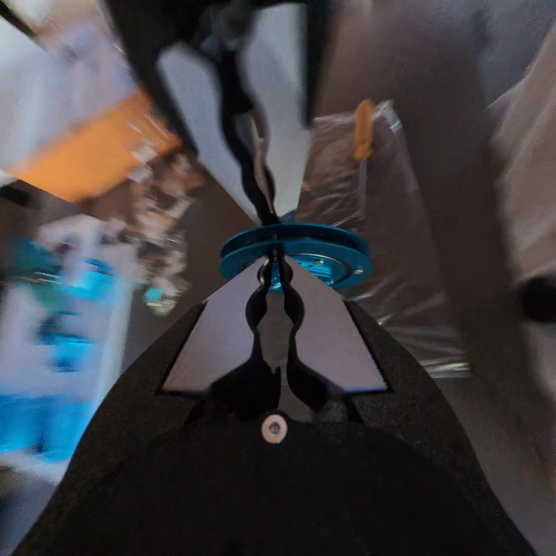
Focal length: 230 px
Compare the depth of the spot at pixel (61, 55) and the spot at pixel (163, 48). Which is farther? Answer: The spot at pixel (61, 55)
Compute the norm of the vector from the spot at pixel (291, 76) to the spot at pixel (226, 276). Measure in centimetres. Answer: 12.8 centimeters
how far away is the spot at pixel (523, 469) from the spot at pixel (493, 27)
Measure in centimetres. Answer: 42.7 centimeters
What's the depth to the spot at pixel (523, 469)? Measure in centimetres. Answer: 16.1 centimeters
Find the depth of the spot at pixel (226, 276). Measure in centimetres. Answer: 18.3 centimeters
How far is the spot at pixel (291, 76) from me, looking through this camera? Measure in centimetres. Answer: 9.7 centimeters
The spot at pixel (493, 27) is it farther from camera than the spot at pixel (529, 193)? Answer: Yep
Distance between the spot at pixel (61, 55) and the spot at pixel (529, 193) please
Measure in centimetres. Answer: 76.8 centimeters
